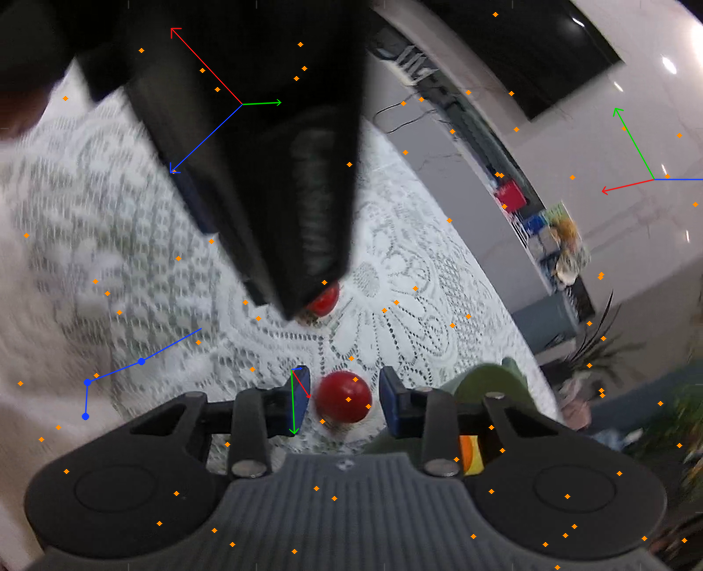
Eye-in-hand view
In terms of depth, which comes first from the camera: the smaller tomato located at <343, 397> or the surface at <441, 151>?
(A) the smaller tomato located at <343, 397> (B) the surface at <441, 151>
A
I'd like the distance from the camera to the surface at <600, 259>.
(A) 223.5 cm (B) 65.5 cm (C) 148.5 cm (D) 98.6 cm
C
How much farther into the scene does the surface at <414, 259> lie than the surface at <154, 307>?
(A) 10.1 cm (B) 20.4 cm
B
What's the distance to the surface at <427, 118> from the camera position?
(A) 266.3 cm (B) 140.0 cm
B
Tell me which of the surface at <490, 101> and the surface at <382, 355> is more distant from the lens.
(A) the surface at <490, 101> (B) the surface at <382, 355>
A
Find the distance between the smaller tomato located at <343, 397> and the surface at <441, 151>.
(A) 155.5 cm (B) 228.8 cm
A
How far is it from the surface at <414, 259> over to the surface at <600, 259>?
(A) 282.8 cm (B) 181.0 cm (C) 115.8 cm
B
